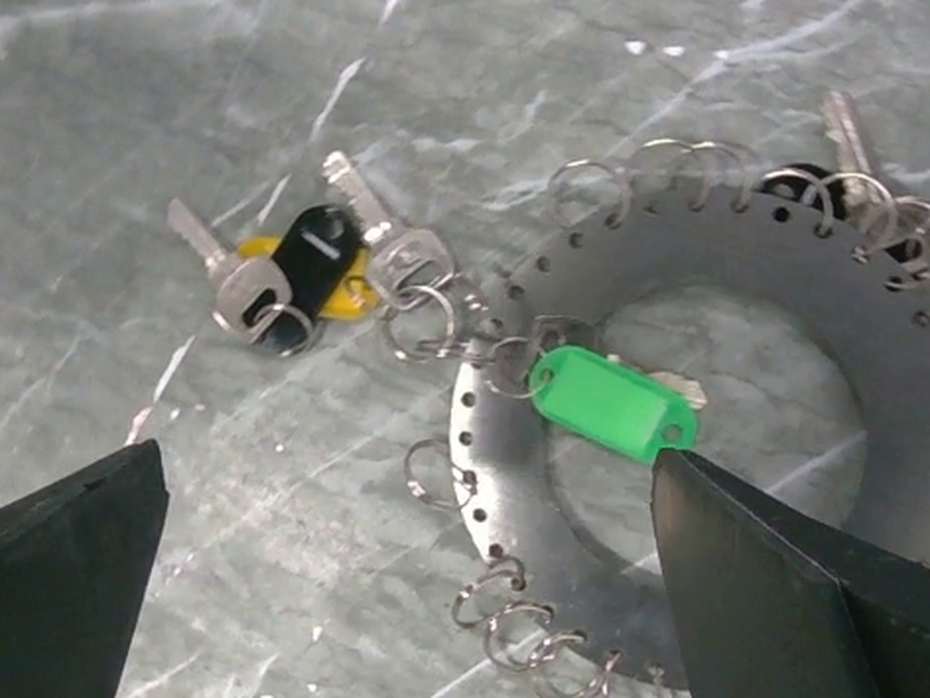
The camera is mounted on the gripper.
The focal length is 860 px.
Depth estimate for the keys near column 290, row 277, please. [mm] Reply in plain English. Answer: About 256mm.
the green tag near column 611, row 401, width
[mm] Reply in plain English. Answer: Maybe 22mm.
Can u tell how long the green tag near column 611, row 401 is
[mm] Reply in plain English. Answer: Maybe 50mm.
